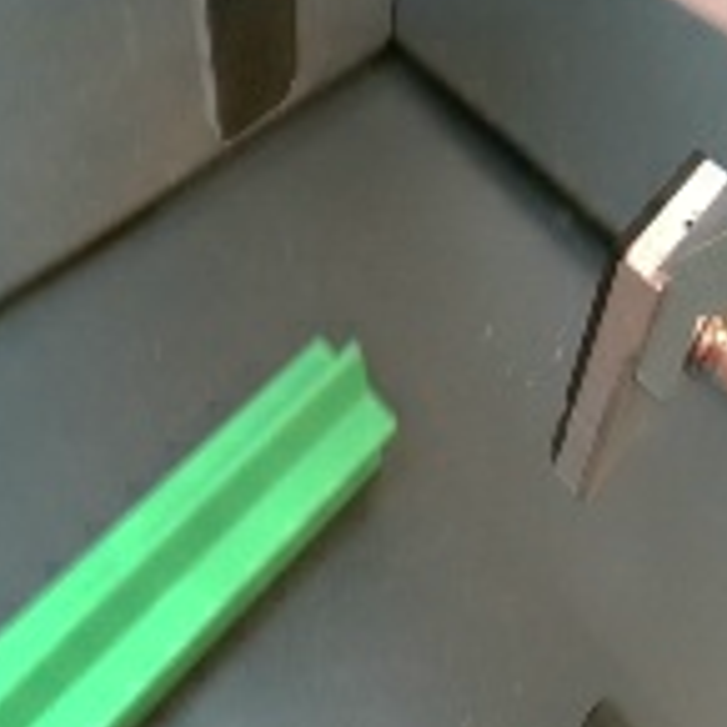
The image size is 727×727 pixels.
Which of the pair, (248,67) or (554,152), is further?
(554,152)

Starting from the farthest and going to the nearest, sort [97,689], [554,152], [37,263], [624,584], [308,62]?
[308,62]
[554,152]
[37,263]
[624,584]
[97,689]

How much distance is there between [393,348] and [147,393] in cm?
8.2

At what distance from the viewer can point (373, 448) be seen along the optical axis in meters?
0.220

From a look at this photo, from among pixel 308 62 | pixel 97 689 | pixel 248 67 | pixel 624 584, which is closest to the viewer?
pixel 248 67

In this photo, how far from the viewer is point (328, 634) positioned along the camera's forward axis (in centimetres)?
21.5

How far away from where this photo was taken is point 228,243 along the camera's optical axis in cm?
29.1

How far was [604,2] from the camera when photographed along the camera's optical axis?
0.954ft

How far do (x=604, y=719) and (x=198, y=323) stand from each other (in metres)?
0.166

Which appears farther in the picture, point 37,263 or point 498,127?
point 498,127

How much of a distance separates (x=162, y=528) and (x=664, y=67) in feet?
0.676

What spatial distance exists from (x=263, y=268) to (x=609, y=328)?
7.31 inches

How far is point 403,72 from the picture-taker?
1.127 ft

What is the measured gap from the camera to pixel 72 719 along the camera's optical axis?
18.1cm

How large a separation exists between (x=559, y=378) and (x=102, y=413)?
14.9 cm

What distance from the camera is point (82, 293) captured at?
0.279m

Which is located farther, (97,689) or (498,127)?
(498,127)

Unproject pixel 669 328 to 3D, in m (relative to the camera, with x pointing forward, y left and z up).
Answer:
(0.107, -0.042, 0.003)

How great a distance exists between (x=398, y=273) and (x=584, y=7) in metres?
0.102

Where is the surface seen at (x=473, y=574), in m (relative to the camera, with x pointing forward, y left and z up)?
(0.224, -0.032, -0.045)

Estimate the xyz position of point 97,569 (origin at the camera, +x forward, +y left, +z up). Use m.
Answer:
(0.200, 0.069, -0.040)

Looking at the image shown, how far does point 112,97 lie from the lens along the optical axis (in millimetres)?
283

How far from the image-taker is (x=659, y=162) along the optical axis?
27.5cm
